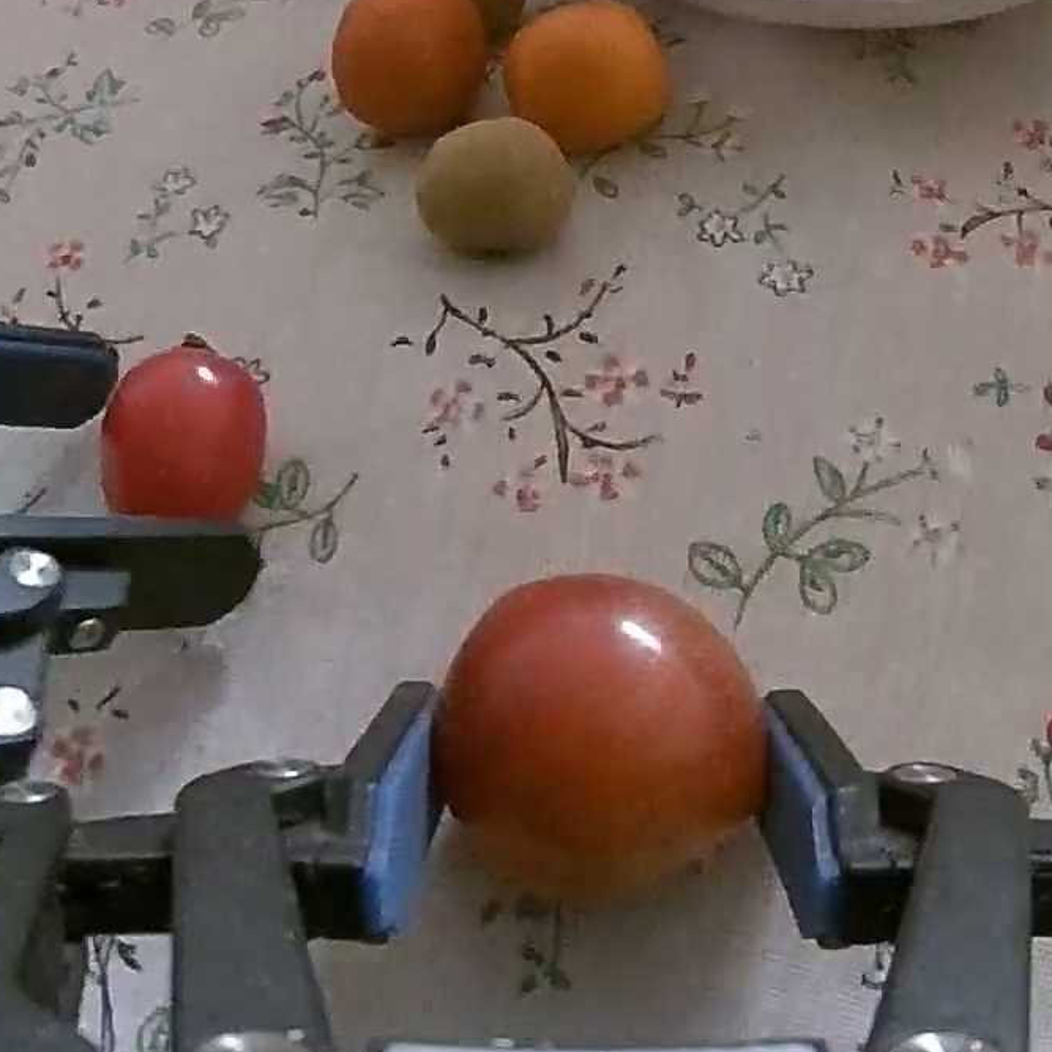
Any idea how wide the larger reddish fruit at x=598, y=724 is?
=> Something like 3.8 centimetres.
